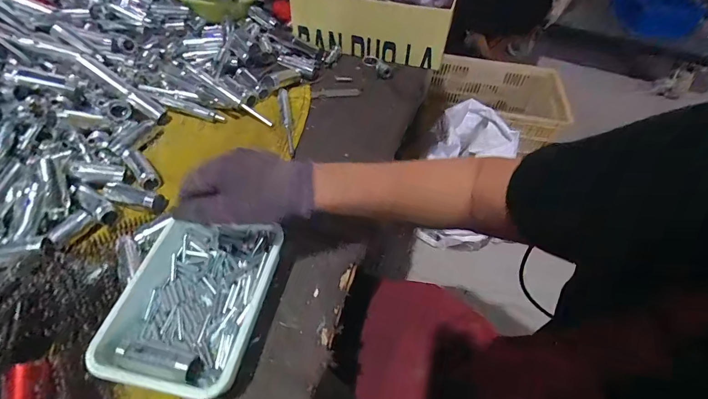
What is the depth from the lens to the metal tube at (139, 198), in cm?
43.6
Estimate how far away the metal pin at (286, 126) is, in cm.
54.3
